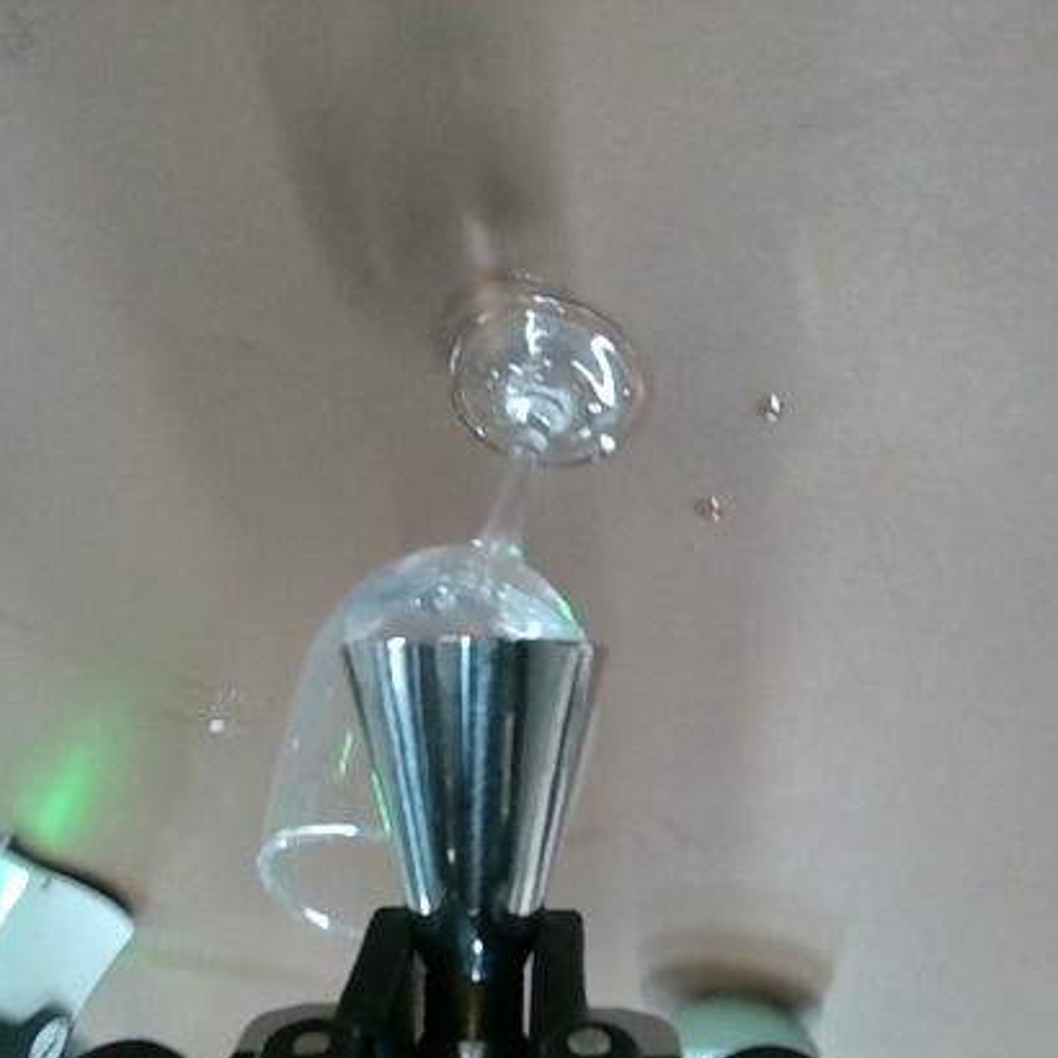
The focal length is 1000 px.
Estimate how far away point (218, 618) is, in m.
0.491
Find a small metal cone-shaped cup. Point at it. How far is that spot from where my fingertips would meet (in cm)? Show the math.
Where the fingertips would meet: pixel (474, 1008), depth: about 16.4 cm
Small metal cone-shaped cup: pixel (473, 721), depth: about 14.1 cm
Forward = object depth - fingertip depth = 14.1 - 16.4 = -2.3 cm
Right of the fingertips: about 0.1 cm
Down from the fingertips: about -4.9 cm
Distance = sqrt(forward^2 + right^2 + down^2) = sqrt((-2.3)^2 + 0.1^2 + (-4.9)^2) = 5.4 cm
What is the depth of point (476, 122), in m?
0.284
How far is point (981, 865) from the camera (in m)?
0.533
